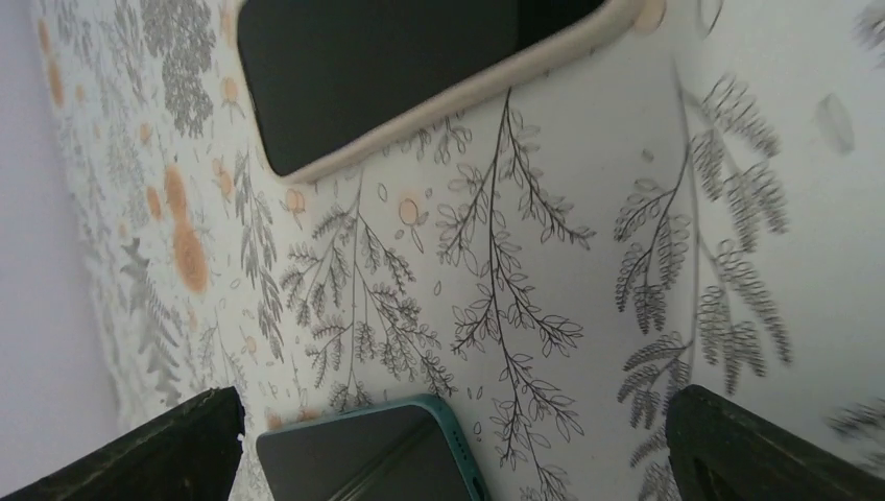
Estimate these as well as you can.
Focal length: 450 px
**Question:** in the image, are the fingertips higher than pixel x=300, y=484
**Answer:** Yes.

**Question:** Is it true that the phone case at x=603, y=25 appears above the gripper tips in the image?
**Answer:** Yes.

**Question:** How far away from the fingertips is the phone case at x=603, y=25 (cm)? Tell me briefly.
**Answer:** The gap is 9.2 cm.

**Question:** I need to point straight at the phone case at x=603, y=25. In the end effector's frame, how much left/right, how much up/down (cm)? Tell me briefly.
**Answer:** Go 3.4 cm right and 7.4 cm up.

